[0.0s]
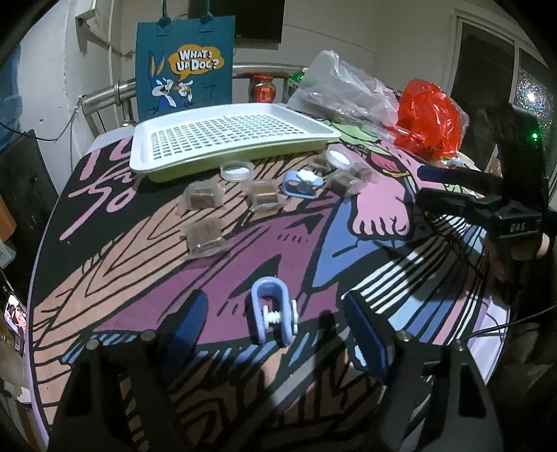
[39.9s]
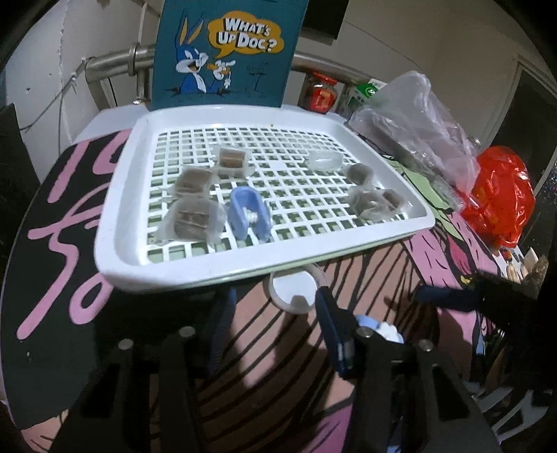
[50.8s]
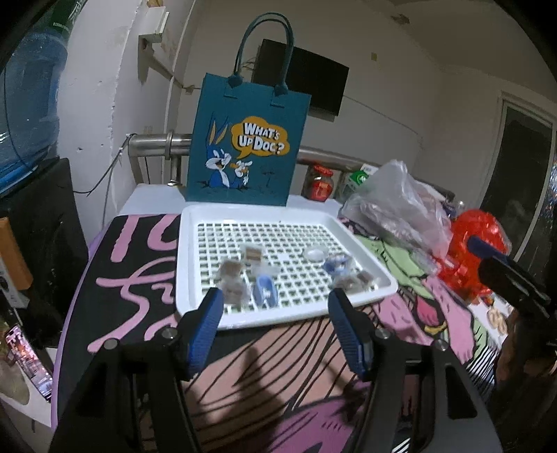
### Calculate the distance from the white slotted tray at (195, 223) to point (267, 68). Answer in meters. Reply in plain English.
About 1.459 metres apart.

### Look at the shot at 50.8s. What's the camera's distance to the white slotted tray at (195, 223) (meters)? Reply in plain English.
It's about 0.369 metres away.

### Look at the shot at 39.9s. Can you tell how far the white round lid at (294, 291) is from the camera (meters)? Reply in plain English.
The white round lid at (294, 291) sits about 0.143 metres away.

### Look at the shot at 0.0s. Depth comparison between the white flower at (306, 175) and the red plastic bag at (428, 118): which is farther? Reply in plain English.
The red plastic bag lies farther out.

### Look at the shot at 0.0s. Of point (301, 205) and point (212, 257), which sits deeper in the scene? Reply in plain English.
Point (301, 205) is deeper.

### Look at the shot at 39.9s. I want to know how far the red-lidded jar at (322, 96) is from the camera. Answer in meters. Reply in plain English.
Somewhere near 0.431 metres.

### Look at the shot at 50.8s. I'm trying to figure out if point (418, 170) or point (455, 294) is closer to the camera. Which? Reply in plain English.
The closer one is point (455, 294).

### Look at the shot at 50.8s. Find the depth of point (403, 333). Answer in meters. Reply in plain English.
Looks like 0.256 metres.

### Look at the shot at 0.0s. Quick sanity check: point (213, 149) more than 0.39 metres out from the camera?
No

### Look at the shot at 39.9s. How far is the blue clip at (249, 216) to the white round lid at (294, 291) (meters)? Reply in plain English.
Best guess: 0.060 metres.

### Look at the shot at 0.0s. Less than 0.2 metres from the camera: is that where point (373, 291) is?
Yes

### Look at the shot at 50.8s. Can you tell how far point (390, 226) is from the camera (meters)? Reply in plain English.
Roughly 0.491 metres.

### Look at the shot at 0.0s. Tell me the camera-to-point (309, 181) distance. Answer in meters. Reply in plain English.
Maybe 0.215 metres.

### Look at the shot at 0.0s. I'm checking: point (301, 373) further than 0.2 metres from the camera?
No

